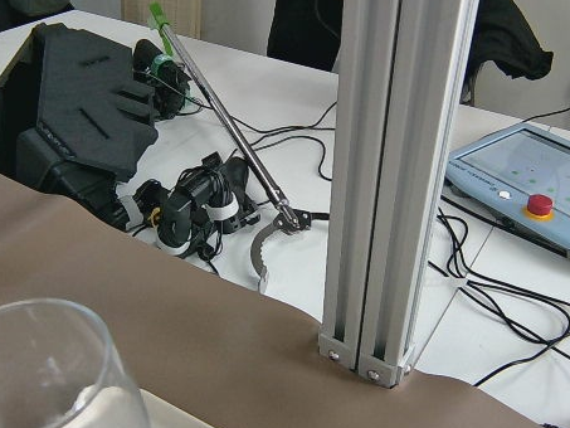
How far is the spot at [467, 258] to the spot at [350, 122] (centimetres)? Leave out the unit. 43.3
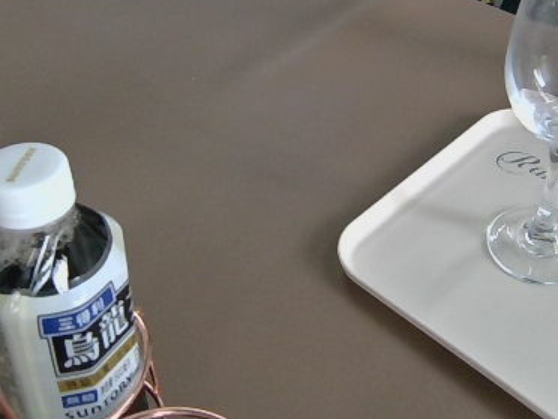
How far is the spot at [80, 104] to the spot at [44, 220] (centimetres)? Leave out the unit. 42.1
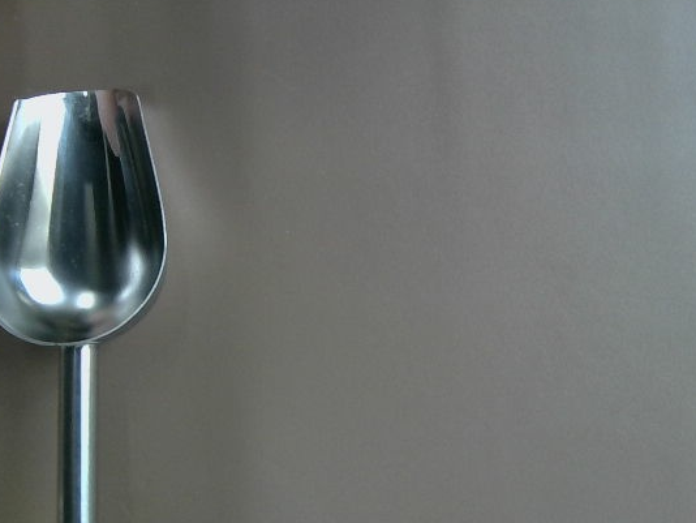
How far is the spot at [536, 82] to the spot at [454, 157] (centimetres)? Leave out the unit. 6.5
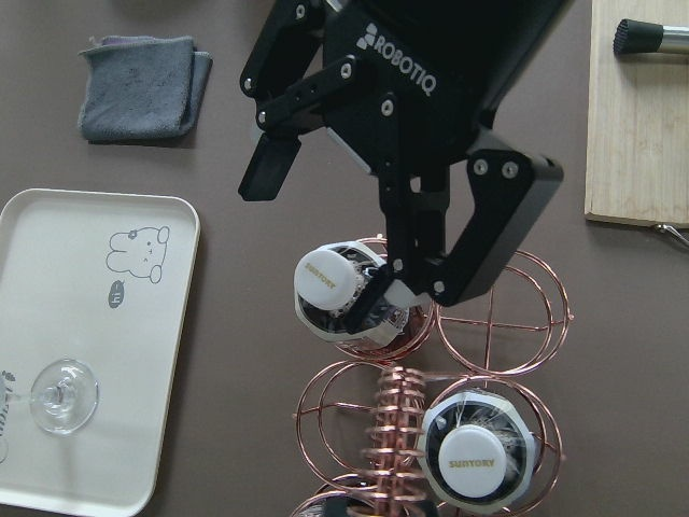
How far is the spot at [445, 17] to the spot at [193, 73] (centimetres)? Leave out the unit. 46.6
